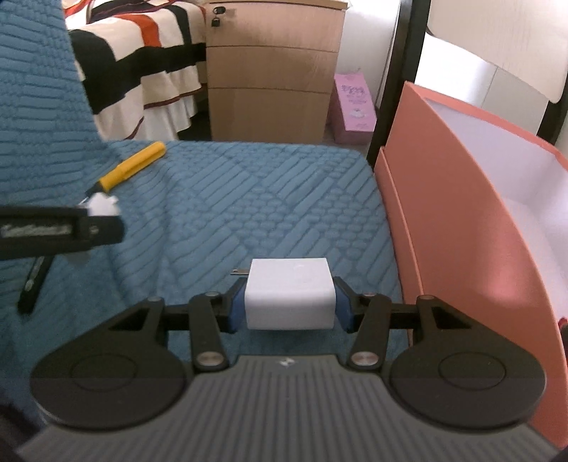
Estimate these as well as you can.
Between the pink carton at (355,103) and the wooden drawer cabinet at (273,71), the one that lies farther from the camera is the pink carton.
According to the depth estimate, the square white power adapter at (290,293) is 4.6 in from the camera.
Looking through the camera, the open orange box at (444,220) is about 6.1 in away.
